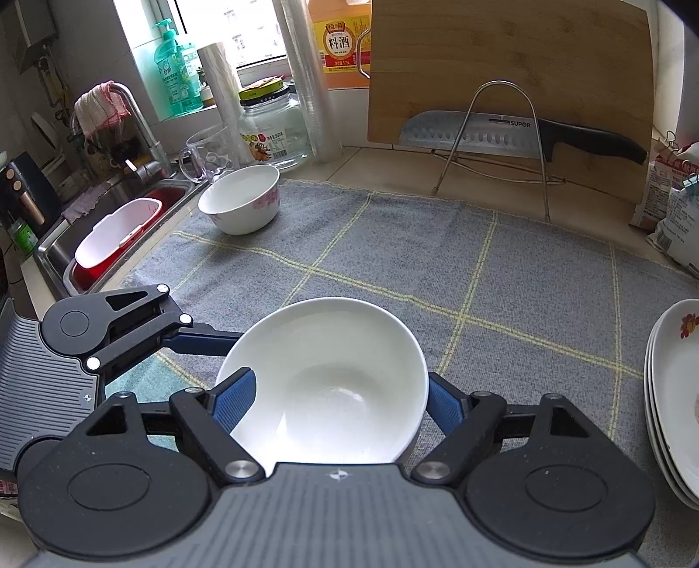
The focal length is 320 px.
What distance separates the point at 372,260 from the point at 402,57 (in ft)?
0.85

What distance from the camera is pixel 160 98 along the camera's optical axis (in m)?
0.66

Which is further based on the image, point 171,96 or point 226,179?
point 171,96

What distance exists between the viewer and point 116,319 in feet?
0.49

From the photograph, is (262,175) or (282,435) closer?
(282,435)

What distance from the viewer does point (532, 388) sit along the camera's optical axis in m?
0.20

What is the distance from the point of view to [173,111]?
692 mm

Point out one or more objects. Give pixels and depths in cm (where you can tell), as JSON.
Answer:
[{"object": "wire rack", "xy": [502, 131]}, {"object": "sink", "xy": [117, 231], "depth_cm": 58.8}, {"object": "cutting board", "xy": [506, 65], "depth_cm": 25.3}, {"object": "grey checked cloth", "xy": [393, 244], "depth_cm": 32.8}, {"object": "floral bowl", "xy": [240, 201]}, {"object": "plain white bowl", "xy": [331, 371], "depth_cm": 17.1}]

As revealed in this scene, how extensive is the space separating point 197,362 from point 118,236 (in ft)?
1.67

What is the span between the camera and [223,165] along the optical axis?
1.633 feet

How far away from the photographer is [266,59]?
582 millimetres

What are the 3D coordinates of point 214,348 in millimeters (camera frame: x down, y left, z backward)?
(28, 71, -175)

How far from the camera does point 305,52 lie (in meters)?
0.36

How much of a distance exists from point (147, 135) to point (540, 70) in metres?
0.74

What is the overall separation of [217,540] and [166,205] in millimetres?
642

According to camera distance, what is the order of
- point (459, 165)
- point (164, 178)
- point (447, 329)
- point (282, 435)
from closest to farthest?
point (282, 435)
point (447, 329)
point (459, 165)
point (164, 178)

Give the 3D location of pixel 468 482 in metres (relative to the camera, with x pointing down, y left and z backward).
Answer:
(0.035, -0.025, -0.051)

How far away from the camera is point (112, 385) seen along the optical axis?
277mm
